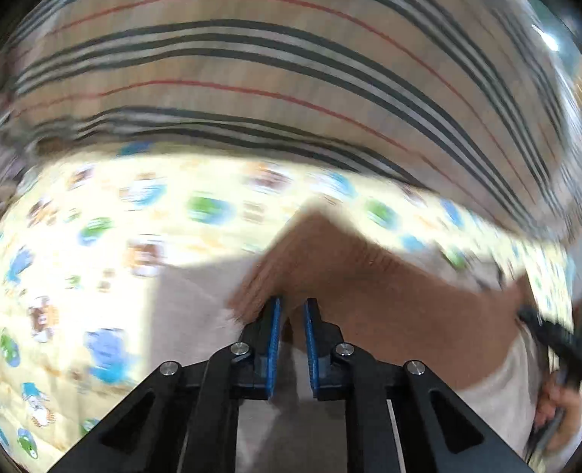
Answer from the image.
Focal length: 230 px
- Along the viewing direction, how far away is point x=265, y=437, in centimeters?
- Point x=265, y=437 sits about 8.0cm away.
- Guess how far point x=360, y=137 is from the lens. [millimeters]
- Approximately 179mm.
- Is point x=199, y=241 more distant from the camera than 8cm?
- yep
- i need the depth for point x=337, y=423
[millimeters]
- It's 90mm away.
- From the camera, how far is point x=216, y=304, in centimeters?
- That's 11.4cm.
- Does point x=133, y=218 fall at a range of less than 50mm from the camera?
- nope
